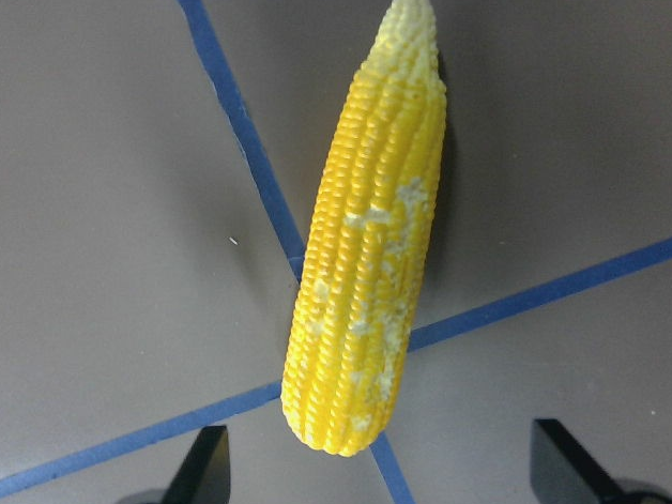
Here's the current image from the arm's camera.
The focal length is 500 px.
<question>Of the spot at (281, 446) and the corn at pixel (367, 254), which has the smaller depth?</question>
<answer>corn at pixel (367, 254)</answer>
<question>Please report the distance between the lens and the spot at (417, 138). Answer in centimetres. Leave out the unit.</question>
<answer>18.3</answer>
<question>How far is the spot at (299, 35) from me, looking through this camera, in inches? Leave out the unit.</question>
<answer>8.4</answer>
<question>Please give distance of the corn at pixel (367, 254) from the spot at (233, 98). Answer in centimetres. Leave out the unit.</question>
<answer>9.5</answer>
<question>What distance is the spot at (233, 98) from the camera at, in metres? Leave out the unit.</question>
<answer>0.219</answer>
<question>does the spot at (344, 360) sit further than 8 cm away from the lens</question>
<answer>yes</answer>
